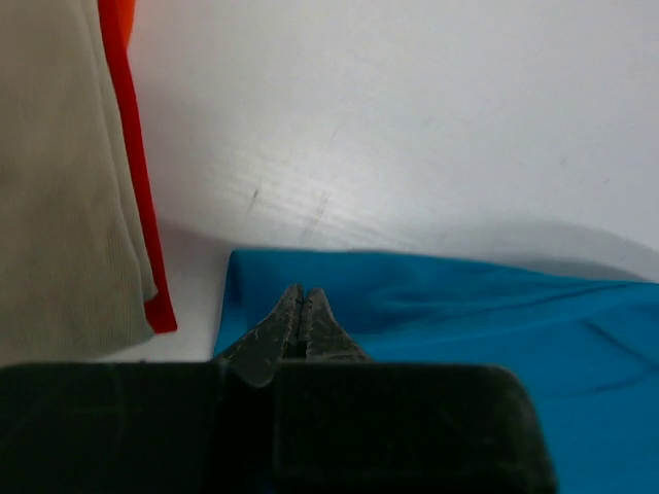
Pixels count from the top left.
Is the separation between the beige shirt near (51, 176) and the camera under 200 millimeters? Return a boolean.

True

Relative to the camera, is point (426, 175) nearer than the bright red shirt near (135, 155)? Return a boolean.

False

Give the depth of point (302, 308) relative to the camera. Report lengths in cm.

It's about 12.1 centimeters away.

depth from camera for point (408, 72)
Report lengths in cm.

It's roughly 19.3 centimeters from the lens.

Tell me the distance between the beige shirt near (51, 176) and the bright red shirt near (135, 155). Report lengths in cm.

I get 2.8 centimeters.

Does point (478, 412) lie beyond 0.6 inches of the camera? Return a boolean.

True

